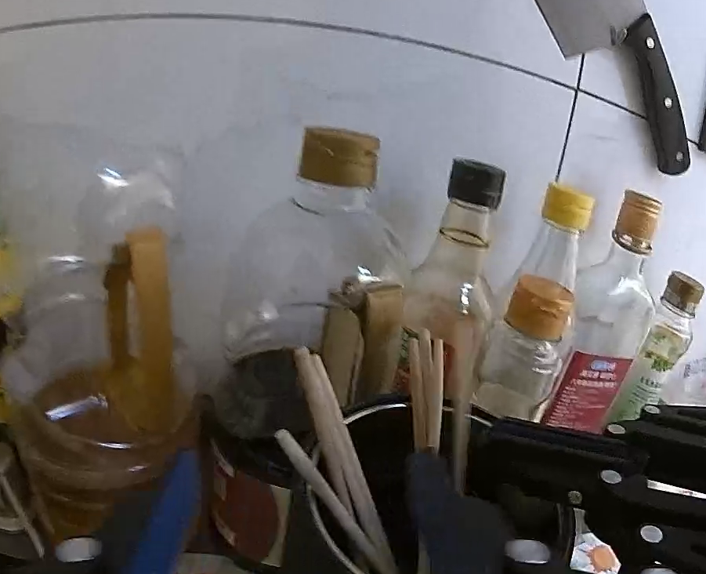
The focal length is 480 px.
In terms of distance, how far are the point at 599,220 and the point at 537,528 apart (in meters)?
0.256

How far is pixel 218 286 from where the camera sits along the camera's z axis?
318 millimetres

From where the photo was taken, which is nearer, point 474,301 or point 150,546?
point 150,546

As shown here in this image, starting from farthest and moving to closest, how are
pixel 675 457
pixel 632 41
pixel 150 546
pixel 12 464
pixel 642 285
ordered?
pixel 642 285 > pixel 632 41 > pixel 12 464 > pixel 675 457 > pixel 150 546

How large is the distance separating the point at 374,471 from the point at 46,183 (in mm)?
267

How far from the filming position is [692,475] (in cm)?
13.6

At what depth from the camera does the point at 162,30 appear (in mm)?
242

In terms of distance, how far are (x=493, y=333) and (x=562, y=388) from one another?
0.111 m

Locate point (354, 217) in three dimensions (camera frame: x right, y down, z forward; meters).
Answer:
(0.001, -0.031, 0.212)

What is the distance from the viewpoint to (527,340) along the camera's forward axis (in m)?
0.243

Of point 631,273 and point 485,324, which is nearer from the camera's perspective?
point 485,324

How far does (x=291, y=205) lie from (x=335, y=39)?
12.5cm

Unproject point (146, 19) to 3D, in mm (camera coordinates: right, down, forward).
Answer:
(-116, -163, 237)

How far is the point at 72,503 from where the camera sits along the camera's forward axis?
0.206 m

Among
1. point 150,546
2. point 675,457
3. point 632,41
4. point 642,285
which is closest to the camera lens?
point 150,546

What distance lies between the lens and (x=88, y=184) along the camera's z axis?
27.4 centimetres

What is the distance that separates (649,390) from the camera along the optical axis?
1.134 ft

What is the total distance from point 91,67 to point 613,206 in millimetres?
376

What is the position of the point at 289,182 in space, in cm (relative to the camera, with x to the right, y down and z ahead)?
(-3.9, -6.6, 29.6)

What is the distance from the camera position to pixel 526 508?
0.166 m

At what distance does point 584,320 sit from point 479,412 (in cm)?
15.9

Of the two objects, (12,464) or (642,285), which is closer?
(12,464)

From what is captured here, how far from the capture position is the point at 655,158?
0.321 meters
